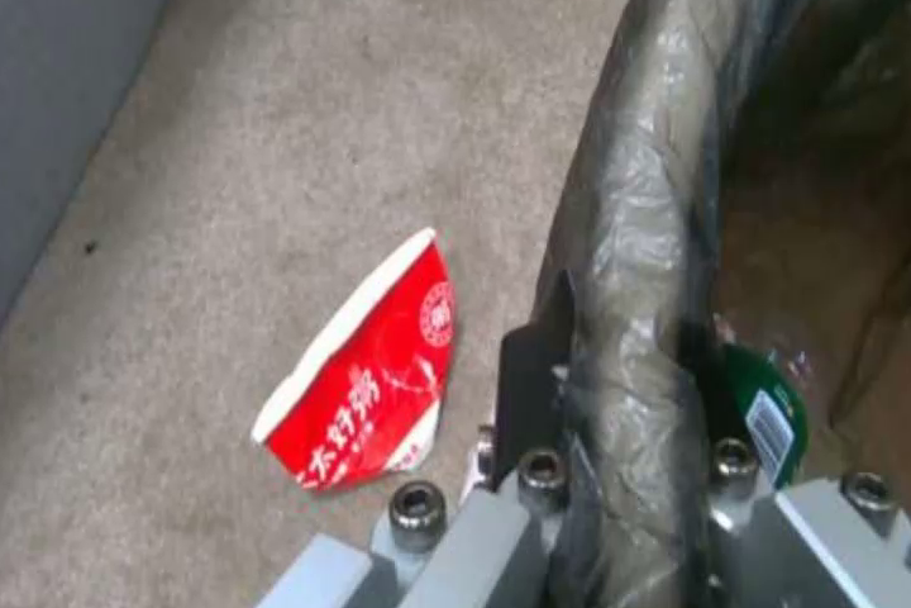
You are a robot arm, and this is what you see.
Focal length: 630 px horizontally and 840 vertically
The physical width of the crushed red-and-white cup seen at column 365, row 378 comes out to 3.9 inches.
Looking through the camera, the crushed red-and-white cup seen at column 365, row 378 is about 17.6 inches away.
